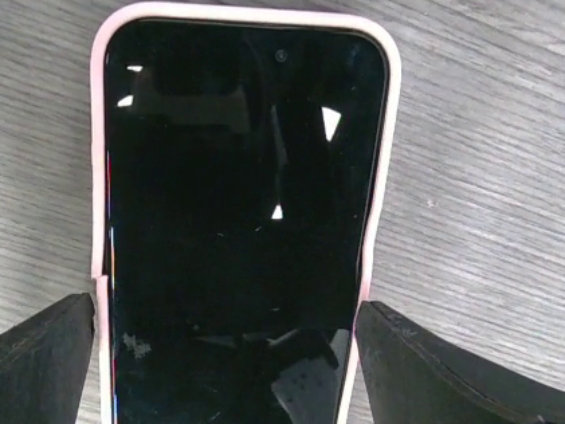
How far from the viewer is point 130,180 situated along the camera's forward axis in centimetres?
13.4

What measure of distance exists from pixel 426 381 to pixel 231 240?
0.212 feet

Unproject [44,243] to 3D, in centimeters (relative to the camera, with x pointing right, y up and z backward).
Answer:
(-6.8, -0.9, -14.3)

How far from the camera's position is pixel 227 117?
0.134 meters

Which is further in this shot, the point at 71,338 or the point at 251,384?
the point at 251,384

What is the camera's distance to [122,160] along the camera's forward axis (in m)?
0.132

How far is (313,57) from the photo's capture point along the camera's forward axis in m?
0.134

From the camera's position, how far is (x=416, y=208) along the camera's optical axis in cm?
15.7

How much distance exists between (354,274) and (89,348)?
79 mm

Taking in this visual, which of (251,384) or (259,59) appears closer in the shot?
(259,59)

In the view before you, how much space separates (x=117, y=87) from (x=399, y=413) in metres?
0.100

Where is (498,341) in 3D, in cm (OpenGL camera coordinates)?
(7.0, -4.2, -17.4)

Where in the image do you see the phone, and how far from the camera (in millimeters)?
(236, 251), 143 millimeters

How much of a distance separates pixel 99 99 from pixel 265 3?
0.048 m

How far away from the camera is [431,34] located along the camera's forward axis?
0.473 ft

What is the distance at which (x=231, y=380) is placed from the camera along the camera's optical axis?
0.153 m

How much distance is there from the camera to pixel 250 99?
13.4 centimetres

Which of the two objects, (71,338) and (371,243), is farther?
(371,243)
